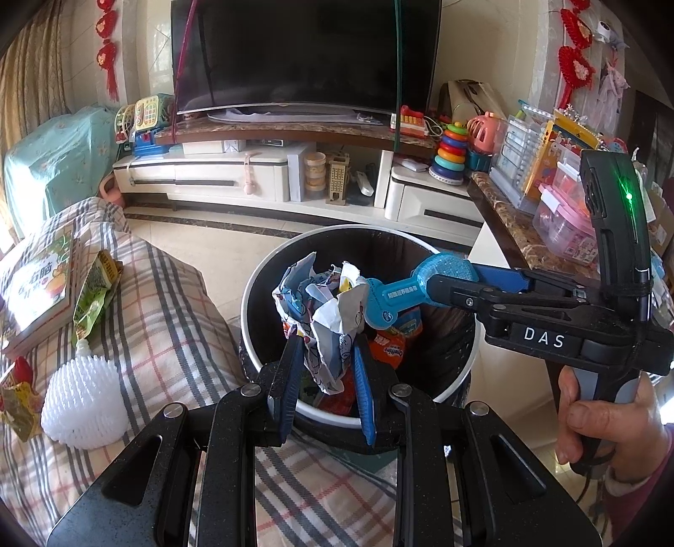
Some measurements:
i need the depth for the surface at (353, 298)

11.2cm

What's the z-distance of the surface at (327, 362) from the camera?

10.6cm

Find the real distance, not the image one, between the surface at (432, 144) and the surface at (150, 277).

97.4cm

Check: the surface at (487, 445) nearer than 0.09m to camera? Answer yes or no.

yes

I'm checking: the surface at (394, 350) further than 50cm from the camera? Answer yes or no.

no

